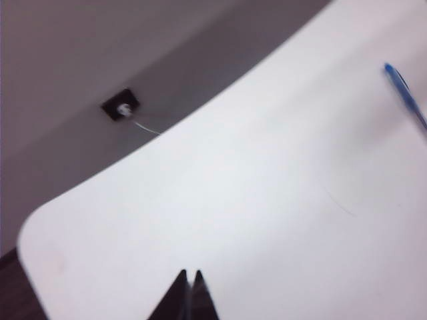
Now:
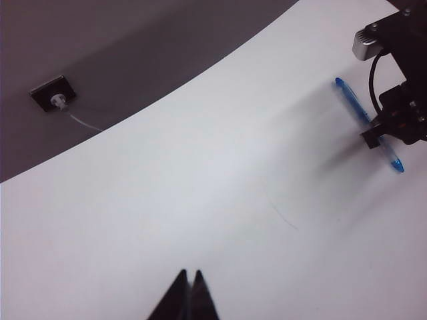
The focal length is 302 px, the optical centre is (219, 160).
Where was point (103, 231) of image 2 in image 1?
[169, 222]
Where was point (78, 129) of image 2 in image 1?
[140, 135]
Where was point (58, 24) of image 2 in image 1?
[120, 41]
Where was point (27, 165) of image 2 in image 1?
[101, 169]
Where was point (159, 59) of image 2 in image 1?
[210, 63]
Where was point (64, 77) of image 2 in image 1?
[128, 89]
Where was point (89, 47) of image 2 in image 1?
[148, 59]
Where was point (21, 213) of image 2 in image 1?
[101, 207]
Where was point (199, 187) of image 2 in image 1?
[253, 181]
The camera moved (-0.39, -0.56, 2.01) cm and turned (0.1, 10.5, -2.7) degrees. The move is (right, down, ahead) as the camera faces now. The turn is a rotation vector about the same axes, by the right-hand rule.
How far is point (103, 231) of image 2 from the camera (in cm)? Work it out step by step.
Same point in image 1: (169, 222)
Lens distortion: small
Corrected for the turn = (169, 222) rotated by (-0.1, -10.5, 2.7) degrees = (107, 222)
Shift in y = 222 - 231 = -9 px, too small to triangulate
Depth by eye ≈ 34.4 cm
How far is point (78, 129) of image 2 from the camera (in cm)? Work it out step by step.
Same point in image 1: (140, 135)
Lens distortion: small
Corrected for the turn = (140, 135) rotated by (-0.1, -10.5, 2.7) degrees = (79, 129)
Shift in x = 79 - 78 = 1 px, too small to triangulate
Depth by eye ≈ 91.1 cm
